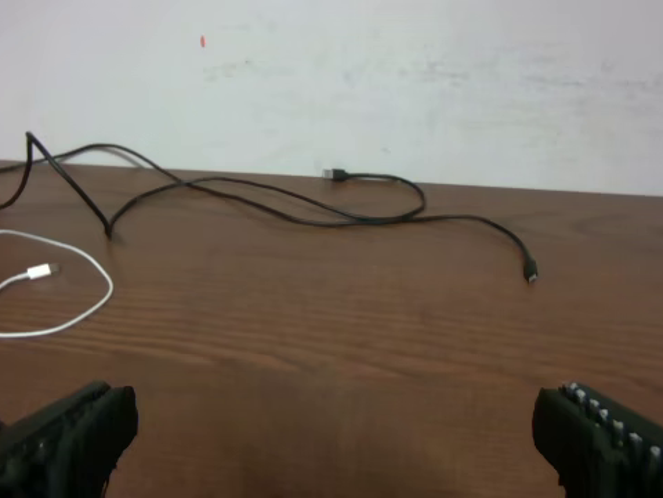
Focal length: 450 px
Query: how about pixel (486, 51), is it farther than 110 centimeters from the camera
A. Yes
B. No
Result: B
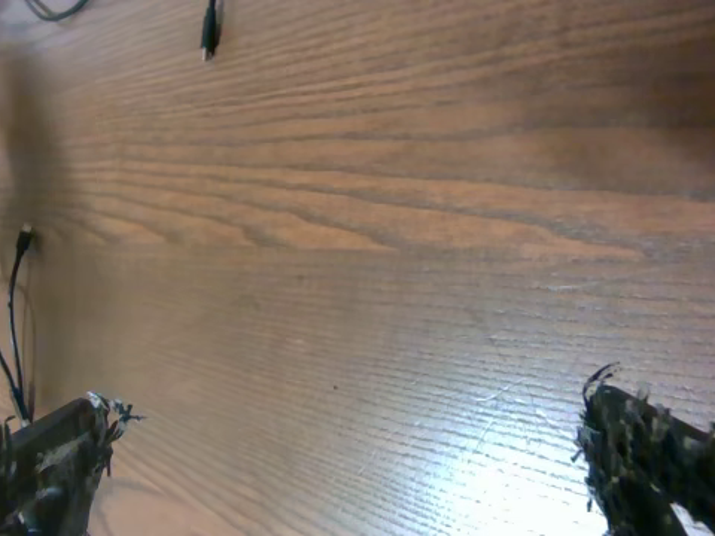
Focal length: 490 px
Query: how about pixel (15, 399), is it farther than 21 centimeters from the camera
A. Yes
B. No
Result: A
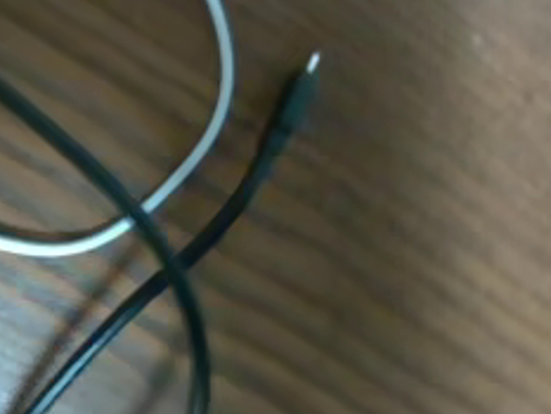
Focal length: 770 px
Query: how about pixel (67, 95), is it farther than 50 centimeters from the camera
A. Yes
B. No
Result: B
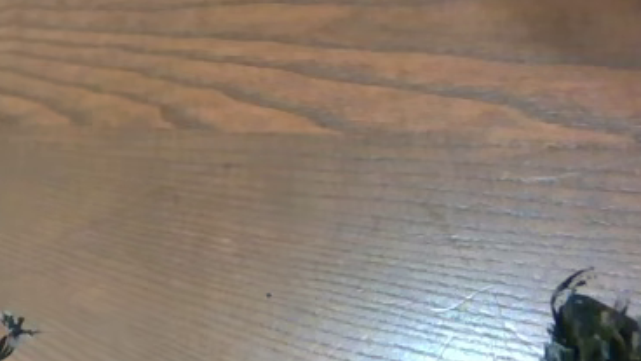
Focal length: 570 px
Query: how about pixel (253, 79), is it farther than 33 centimeters from the camera
A. Yes
B. No
Result: B
